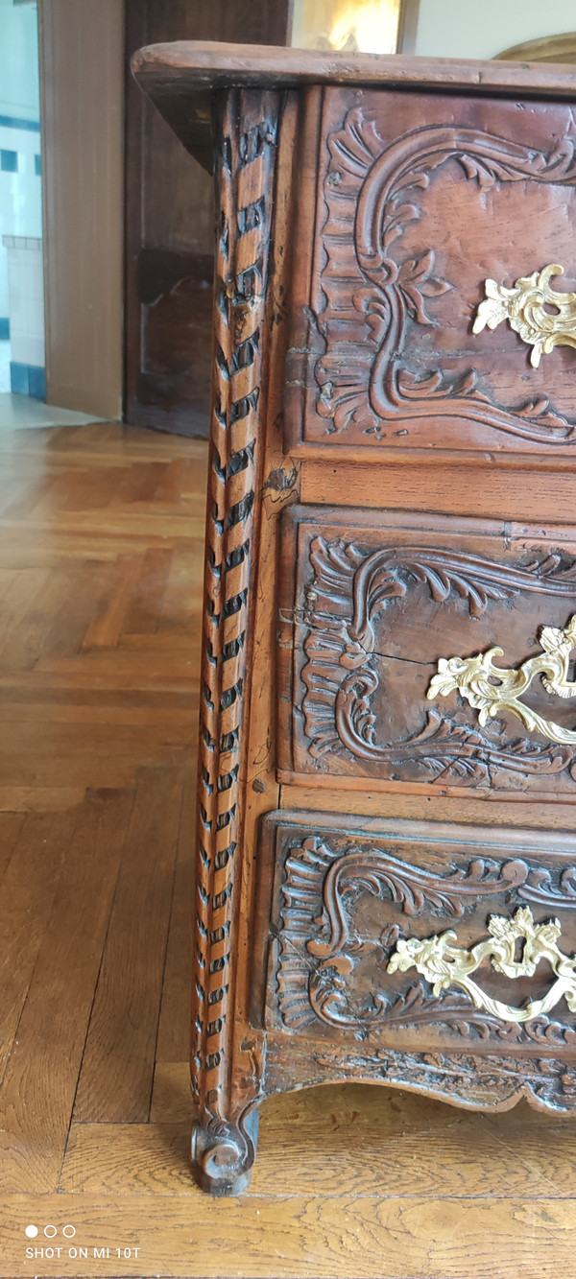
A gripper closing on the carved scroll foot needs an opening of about 5.2 cm.
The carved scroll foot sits 108.4 cm from the camera.
